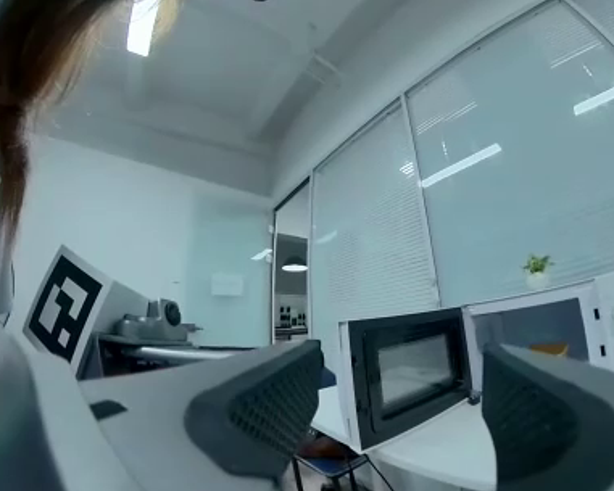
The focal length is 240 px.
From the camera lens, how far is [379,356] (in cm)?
42.6

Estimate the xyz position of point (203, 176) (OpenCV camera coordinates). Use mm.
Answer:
(-1170, -737, 2736)

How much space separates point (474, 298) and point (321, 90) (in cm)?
255.3

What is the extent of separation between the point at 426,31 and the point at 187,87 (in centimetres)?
268.4

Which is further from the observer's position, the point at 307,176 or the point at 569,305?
the point at 307,176

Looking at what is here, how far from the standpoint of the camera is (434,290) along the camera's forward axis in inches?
36.65

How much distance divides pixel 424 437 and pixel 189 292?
2355 mm

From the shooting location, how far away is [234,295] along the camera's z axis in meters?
2.500

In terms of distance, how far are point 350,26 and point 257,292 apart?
2.742 metres

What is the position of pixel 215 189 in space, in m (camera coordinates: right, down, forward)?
(-1.030, -0.599, 2.749)

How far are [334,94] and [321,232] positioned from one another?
1363 millimetres

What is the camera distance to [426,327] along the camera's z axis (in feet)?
1.590

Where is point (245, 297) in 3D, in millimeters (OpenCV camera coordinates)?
(-621, 511, 2542)

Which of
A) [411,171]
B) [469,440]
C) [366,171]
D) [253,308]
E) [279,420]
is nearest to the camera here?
[279,420]

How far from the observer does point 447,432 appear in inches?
14.02

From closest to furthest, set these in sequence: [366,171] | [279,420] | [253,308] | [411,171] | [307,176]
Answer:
[279,420]
[411,171]
[366,171]
[307,176]
[253,308]

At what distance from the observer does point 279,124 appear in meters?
3.059

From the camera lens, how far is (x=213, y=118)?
2981mm

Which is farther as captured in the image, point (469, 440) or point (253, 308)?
point (253, 308)

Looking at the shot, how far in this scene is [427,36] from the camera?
113.9cm

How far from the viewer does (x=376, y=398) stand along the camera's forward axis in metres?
0.391

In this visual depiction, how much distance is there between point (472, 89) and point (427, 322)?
113.4cm
